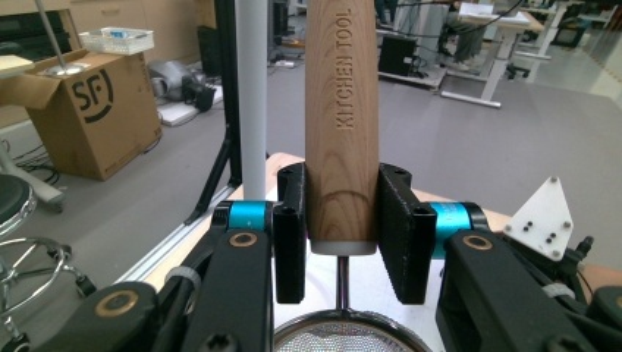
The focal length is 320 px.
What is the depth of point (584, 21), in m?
4.588
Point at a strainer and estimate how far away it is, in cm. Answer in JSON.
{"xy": [341, 116], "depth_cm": 9.3}
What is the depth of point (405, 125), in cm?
232.3
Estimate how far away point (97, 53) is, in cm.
158.9
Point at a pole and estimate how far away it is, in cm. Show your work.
Pixel: (250, 103)
Endpoints: (239, 100), (266, 100)
Apparent size = 266 − 239 = 27 px
Real size ≈ 1.7 cm
Distance from the camera = focal length × real size / apparent size = 320 × 1.7 / 27 = 20.1 cm
